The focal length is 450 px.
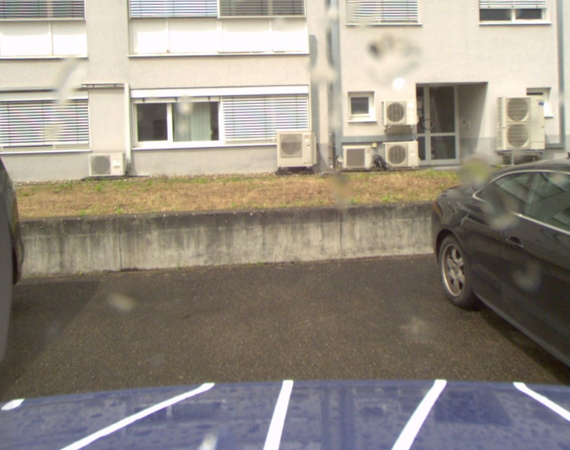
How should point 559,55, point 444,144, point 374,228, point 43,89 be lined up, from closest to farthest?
point 374,228 < point 43,89 < point 559,55 < point 444,144

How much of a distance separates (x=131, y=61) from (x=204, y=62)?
5.57 feet

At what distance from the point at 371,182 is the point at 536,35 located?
19.8 ft

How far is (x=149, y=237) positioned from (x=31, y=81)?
23.5ft

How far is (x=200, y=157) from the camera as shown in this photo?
1077 cm

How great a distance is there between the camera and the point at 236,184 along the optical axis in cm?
983

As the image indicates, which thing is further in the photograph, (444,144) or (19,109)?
(444,144)

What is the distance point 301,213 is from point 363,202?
117 centimetres

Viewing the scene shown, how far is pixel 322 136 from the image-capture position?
10890mm

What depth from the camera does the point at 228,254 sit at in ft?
18.4

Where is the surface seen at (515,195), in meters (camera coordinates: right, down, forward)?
(1.75, -0.23, 3.41)

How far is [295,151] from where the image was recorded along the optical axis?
10.4 metres

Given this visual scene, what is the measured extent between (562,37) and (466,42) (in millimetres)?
2508

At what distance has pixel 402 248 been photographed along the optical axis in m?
5.83

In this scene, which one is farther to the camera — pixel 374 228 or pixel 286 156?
pixel 286 156

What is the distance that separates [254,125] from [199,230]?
19.1 feet

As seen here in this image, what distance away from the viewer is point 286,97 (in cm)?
1062

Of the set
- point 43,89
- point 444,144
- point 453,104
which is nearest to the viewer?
point 43,89

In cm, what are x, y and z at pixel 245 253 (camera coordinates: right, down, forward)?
(-49, 33, 563)

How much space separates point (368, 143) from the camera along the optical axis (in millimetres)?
10898

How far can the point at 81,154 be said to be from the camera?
10679 mm

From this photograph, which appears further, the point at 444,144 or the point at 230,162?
the point at 444,144

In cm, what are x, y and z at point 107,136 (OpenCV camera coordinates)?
(-419, -209, 1051)
